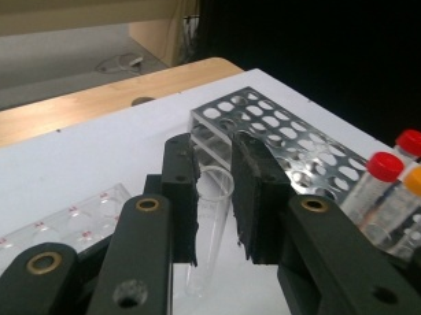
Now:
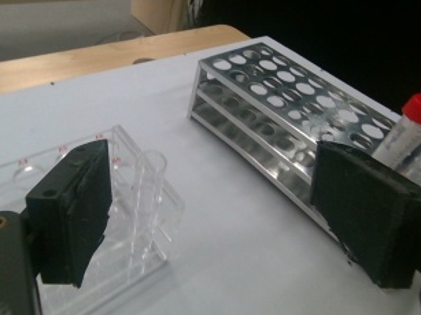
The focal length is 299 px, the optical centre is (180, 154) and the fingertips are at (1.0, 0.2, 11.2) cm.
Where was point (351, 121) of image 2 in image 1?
[330, 163]
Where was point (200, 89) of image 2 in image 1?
[193, 134]
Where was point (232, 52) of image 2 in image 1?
[221, 99]
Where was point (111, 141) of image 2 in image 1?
[114, 199]
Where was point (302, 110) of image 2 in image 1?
[284, 156]
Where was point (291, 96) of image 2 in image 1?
[274, 142]
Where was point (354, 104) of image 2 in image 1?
[334, 145]
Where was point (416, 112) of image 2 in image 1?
[375, 169]
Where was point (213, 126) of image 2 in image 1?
[203, 166]
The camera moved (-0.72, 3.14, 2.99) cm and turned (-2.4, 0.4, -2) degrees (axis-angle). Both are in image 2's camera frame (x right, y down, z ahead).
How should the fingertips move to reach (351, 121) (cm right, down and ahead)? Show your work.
Same point in image 1: (330, 163)
Lens distortion: small
With the camera's turn undone = (330, 163) rotated by (2.4, -0.4, 2) degrees = (327, 156)
Shift in y = 156 - 121 = 35 px
Pixels from centre = 156 - 154 = 2 px
Depth = (focal length × move down - pixels from centre × move ahead) / shift = (299 × 3.14 - 2 × 2.99) / 35 = (938.86 - 5.98) / 35 = 932.88 / 35 = 26.7 cm
Right of the camera = (x - centre x) × depth / focal length = (351 - 180) × 26.7 / 299 = 15.3 cm
Down from the camera = (y - centre y) × depth / focal length = (121 - 154) × 26.7 / 299 = -2.9 cm
From the fingertips = (right, down, depth) - fingertips = (15.3, -2.9, 26.7) - (1.0, 0.2, 11.2) = (14.3, -3.1, 15.5) cm
Between the fingers? no
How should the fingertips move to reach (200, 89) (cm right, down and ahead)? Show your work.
Same point in image 1: (193, 134)
Lens distortion: small
With the camera's turn undone = (193, 134) rotated by (2.4, -0.4, 2) degrees = (192, 122)
Shift in y = 122 - 89 = 33 px
Pixels from centre = 122 - 154 = -32 px
Depth = (focal length × move down - pixels from centre × move ahead) / shift = (299 × 3.14 - (-32) × 2.99) / 33 = (938.86 - (-95.68)) / 33 = 1034.54 / 33 = 31.3 cm
Right of the camera = (x - centre x) × depth / focal length = (200 - 180) × 31.3 / 299 = 2.1 cm
Down from the camera = (y - centre y) × depth / focal length = (89 - 154) × 31.3 / 299 = -6.8 cm
From the fingertips = (right, down, depth) - fingertips = (2.1, -6.8, 31.3) - (1.0, 0.2, 11.2) = (1.1, -7.0, 20.1) cm
Between the fingers? no
